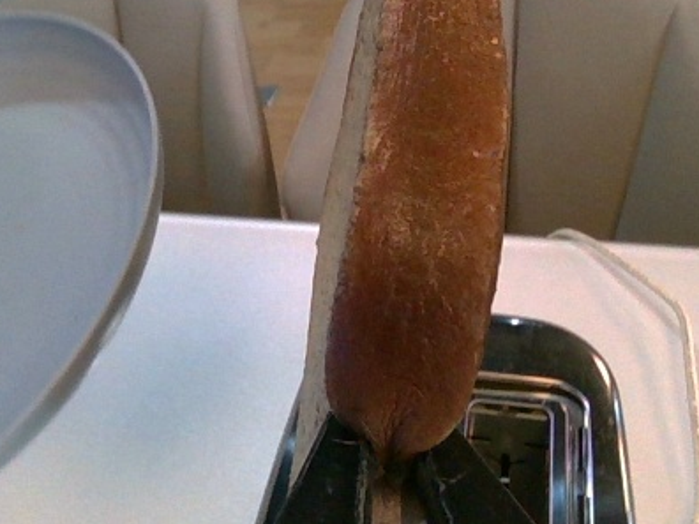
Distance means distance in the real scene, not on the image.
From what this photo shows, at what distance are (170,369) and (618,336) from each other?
1.212 ft

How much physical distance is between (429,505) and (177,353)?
559 millimetres

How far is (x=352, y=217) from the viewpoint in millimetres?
84

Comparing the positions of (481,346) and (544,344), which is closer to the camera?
(481,346)

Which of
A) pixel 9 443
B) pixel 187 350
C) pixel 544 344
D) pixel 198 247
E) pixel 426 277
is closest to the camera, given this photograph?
pixel 426 277

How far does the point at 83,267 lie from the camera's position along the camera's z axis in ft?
0.687

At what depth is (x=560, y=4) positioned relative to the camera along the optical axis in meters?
0.713

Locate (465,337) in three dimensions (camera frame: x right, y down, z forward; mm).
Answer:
(13, 9, 82)

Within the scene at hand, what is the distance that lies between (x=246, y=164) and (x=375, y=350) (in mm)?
737

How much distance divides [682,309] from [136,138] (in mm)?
481

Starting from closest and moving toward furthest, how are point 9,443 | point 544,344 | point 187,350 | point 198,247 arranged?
point 9,443 → point 544,344 → point 187,350 → point 198,247

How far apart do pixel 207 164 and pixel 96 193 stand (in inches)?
26.03

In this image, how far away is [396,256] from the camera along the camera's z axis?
0.081m

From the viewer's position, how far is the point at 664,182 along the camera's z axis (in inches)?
28.34

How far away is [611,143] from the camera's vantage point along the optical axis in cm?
74.3

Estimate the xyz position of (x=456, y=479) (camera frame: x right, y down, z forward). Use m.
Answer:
(0.012, 0.024, 0.079)

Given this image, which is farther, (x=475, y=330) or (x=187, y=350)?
(x=187, y=350)

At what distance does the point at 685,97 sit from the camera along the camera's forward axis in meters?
0.679

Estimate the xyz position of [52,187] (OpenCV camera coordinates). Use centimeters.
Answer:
(-10.1, -2.5, 23.5)

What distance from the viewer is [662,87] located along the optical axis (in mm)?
694

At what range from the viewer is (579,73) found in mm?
728

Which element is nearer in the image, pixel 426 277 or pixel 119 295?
pixel 426 277

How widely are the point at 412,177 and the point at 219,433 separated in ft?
1.638
